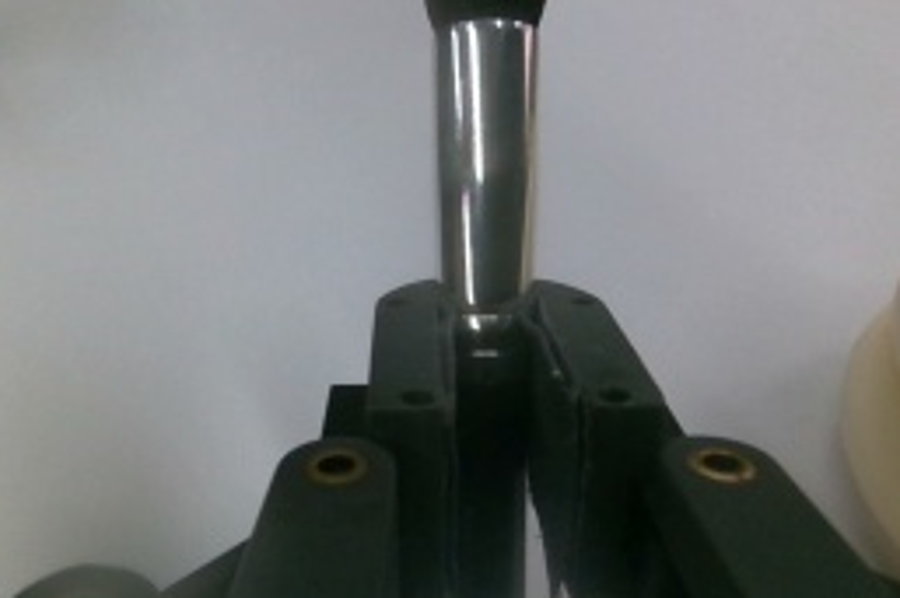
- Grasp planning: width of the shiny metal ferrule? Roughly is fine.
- 1 centimeter
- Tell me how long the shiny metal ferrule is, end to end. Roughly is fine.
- 3 centimeters
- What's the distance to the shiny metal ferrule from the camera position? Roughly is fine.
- 8 centimeters
